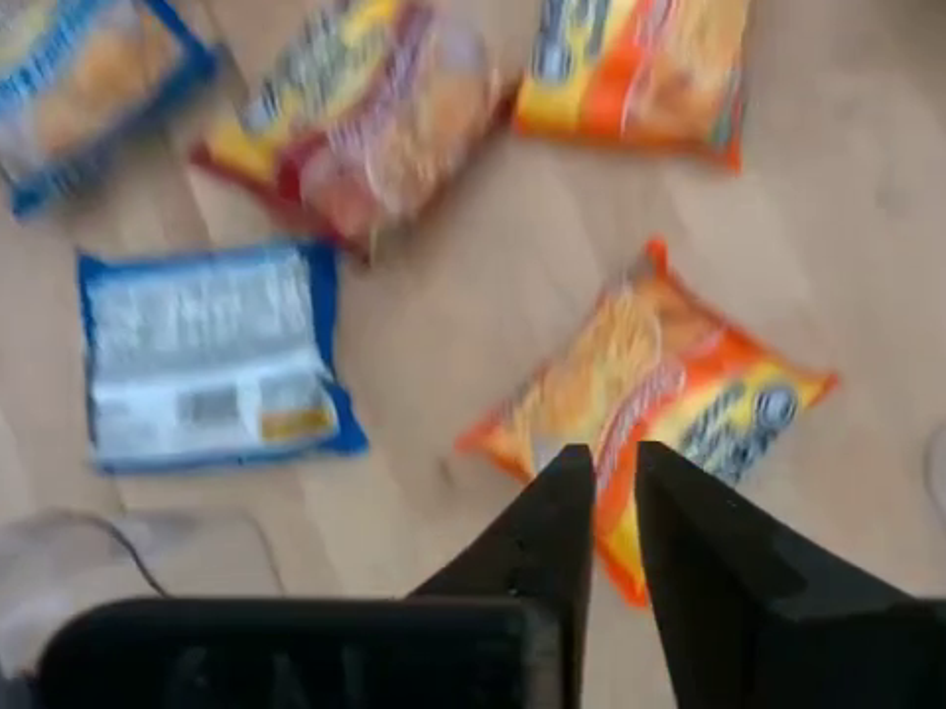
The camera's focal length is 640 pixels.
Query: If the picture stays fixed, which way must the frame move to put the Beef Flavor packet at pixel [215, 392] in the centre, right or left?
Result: Left
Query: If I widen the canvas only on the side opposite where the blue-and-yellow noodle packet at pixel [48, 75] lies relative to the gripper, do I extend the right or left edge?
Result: Right
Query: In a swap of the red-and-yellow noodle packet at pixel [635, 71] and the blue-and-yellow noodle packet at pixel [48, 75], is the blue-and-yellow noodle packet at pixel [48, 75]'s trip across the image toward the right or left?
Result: Right
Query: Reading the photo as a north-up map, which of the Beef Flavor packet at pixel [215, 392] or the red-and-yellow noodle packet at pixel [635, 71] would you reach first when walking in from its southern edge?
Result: The Beef Flavor packet
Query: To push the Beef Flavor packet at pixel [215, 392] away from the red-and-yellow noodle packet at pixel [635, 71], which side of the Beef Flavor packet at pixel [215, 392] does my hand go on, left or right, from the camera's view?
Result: Right
